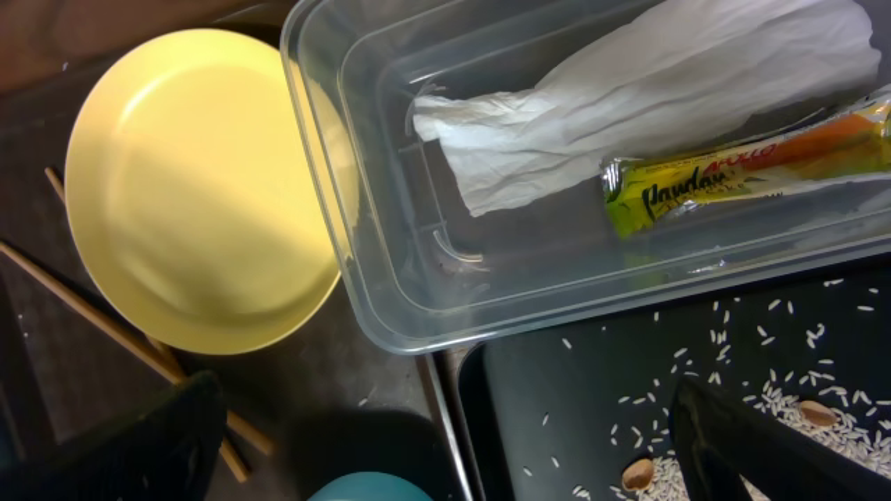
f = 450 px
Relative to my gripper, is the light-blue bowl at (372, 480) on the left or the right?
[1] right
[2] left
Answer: [2] left
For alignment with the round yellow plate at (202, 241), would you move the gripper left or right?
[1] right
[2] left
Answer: [2] left
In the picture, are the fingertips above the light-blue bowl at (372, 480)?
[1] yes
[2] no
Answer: [1] yes
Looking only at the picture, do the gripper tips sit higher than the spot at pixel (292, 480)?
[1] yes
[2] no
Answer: [1] yes
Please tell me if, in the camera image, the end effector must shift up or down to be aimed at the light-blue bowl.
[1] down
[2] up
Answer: [1] down
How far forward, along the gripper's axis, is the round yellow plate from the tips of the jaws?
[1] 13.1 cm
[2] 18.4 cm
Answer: [2] 18.4 cm
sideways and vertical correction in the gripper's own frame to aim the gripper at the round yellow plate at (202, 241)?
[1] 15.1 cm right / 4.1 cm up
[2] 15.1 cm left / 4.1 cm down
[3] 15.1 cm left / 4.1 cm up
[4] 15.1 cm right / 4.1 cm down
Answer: [2] 15.1 cm left / 4.1 cm down
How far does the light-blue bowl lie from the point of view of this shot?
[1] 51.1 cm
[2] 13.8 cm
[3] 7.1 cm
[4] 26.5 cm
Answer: [4] 26.5 cm
